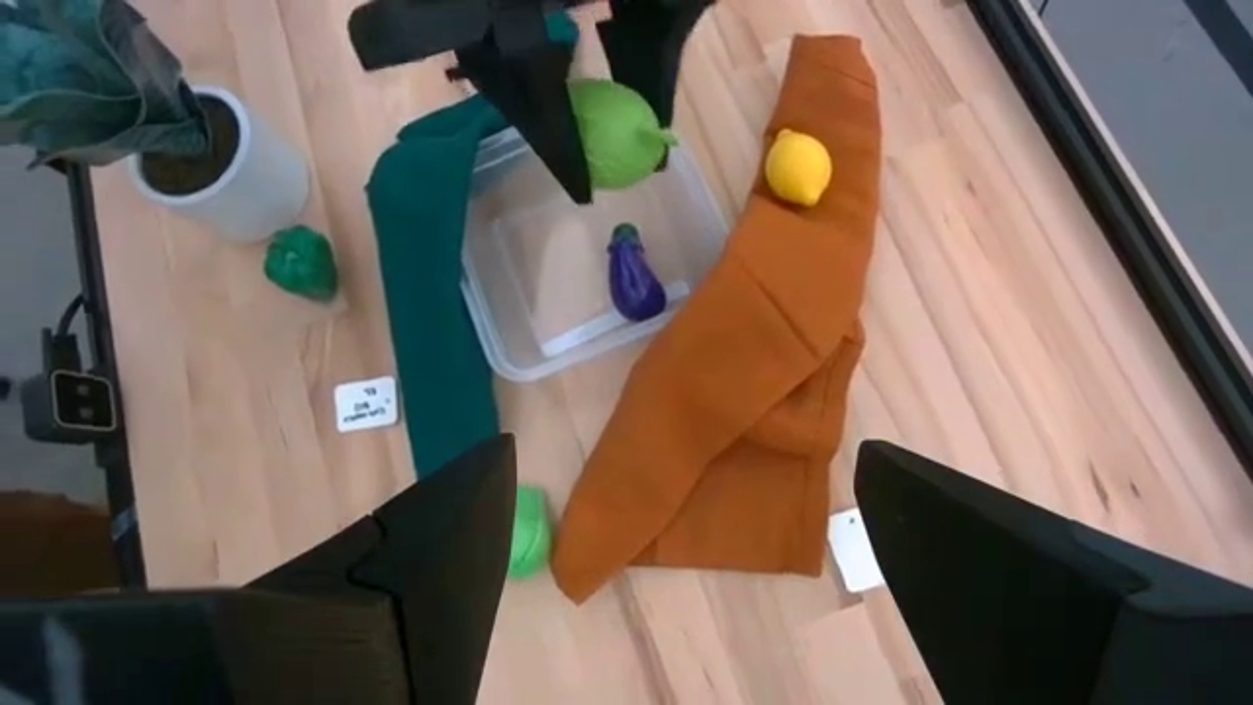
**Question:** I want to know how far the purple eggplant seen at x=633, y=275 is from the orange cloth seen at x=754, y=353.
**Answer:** 10 cm.

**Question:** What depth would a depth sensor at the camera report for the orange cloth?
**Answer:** 39 cm.

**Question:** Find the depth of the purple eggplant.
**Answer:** 43 cm.

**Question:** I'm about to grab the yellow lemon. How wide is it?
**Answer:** 5 cm.

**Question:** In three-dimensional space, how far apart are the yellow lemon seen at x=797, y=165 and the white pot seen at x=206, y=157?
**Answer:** 42 cm.

